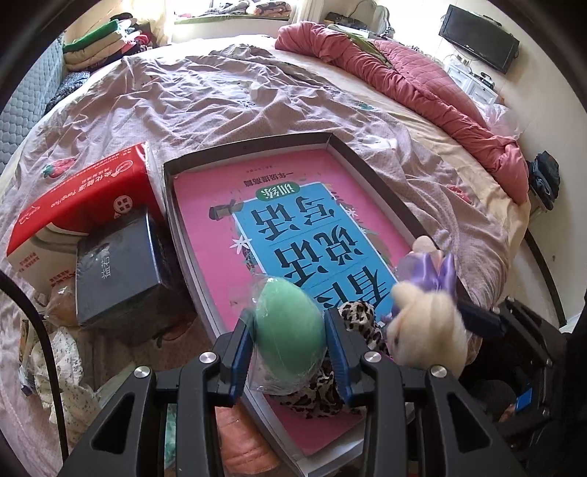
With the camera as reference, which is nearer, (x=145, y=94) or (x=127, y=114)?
(x=127, y=114)

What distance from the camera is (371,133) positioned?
1.217ft

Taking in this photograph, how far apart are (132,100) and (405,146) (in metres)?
0.56

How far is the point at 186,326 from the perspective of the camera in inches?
6.51

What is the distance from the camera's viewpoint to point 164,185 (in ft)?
0.58

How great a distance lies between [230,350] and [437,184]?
35.6 cm

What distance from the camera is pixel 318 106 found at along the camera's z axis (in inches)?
15.47

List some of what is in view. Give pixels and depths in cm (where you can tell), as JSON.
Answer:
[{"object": "green egg-shaped sponge", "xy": [288, 330], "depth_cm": 10.0}, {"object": "leopard-print cloth", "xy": [361, 321], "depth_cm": 14.6}, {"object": "red tissue box", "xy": [85, 197]}, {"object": "pink quilt", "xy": [421, 80]}, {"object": "dark blue box", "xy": [116, 264], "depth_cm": 11.5}, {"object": "dark shallow box", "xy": [252, 145], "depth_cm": 24.1}]

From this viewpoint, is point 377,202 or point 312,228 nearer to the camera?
point 312,228

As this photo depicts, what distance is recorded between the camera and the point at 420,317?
0.268 ft

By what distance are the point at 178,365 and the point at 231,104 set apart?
425mm

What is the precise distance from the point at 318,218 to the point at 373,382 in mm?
181

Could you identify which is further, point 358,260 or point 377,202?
point 377,202

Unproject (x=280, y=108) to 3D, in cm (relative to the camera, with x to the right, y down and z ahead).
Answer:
(-1.8, -24.2, 31.2)

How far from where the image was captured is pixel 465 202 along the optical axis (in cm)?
28.6

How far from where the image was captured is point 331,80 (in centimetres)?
53.7

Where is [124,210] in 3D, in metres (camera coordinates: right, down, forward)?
(-0.128, -0.035, 0.135)

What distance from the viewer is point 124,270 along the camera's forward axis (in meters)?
0.11
